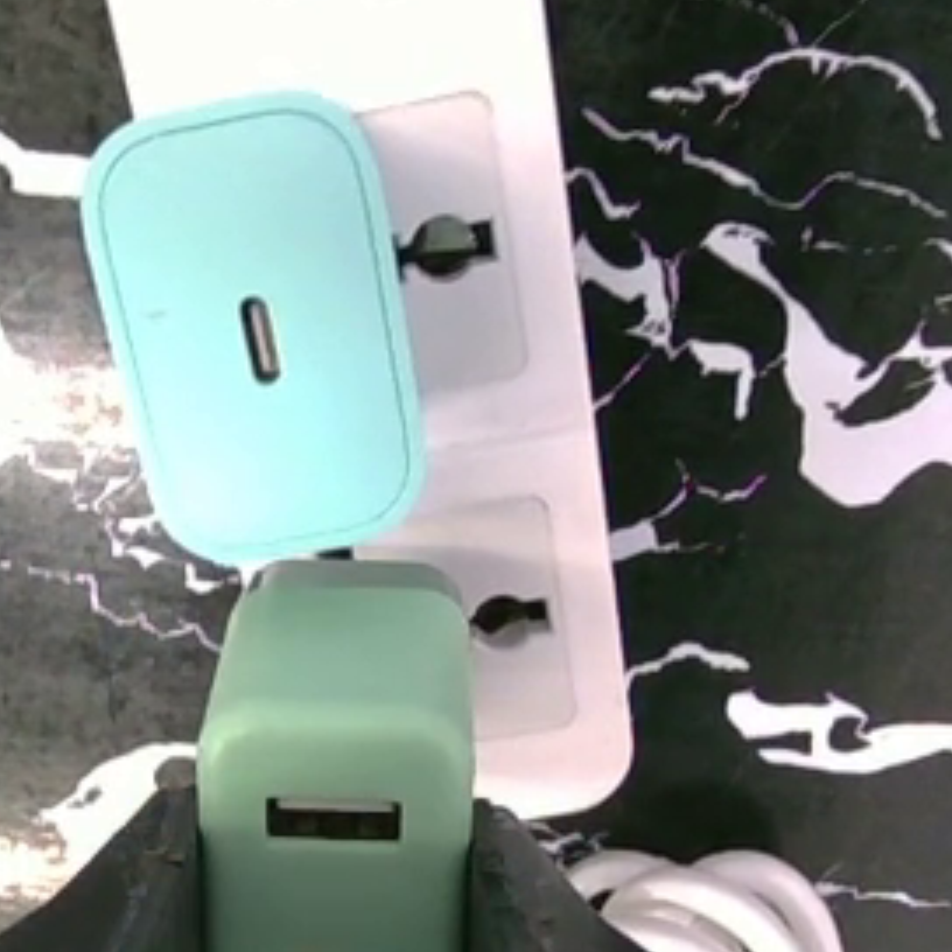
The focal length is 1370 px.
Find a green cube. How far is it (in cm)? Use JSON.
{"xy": [337, 904], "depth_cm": 13.0}
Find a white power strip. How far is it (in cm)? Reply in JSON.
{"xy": [533, 204], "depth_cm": 16.3}
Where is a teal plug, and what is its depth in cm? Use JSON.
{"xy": [253, 327], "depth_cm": 12.8}
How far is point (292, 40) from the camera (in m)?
0.155
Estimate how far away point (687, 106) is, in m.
0.186
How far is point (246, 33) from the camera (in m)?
0.155
